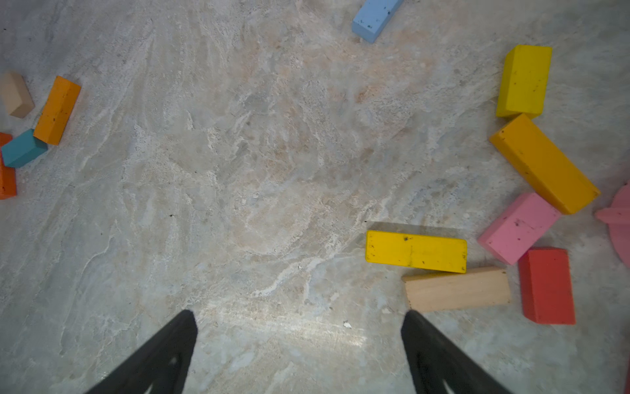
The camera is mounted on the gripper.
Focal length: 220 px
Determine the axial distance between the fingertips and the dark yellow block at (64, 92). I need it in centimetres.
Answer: 26.6 centimetres
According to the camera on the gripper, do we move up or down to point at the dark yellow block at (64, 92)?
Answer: Up
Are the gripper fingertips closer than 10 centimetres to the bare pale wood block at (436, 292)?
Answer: No
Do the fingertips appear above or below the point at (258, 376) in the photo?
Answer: Above
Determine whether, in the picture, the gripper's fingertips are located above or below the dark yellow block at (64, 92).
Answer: Below
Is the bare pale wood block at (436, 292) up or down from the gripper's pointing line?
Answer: Down
